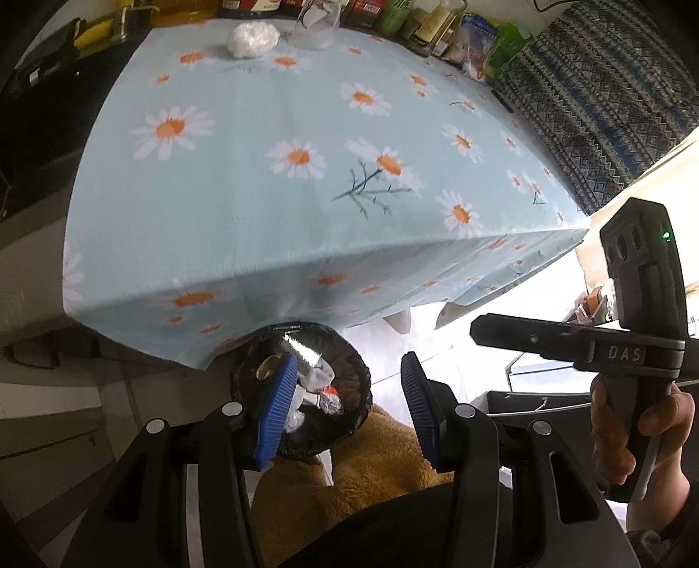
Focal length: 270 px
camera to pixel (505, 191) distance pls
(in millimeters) It's roughly 273 millimeters from the lens.
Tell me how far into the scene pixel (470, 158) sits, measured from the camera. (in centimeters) 26.1 centimeters or so.
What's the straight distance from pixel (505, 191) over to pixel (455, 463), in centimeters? That's roughly 31.6 centimeters.
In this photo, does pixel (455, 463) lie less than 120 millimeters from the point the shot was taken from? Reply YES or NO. YES
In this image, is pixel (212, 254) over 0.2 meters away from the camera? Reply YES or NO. NO
